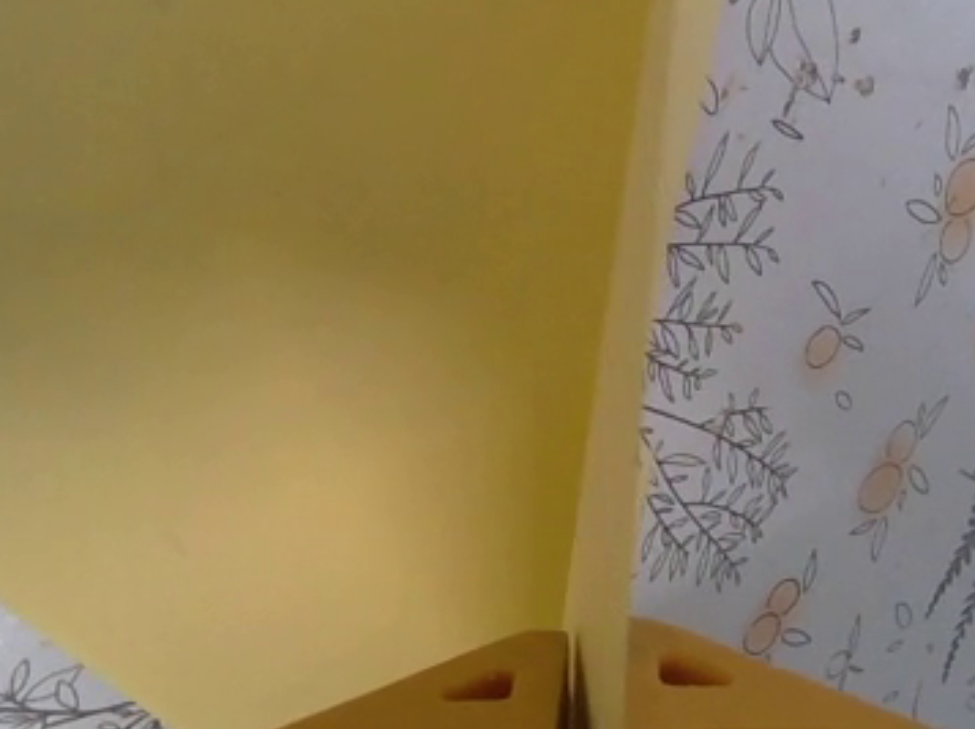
distance, fingertips to the paper plane near (252,167) (centimetres):
6.2
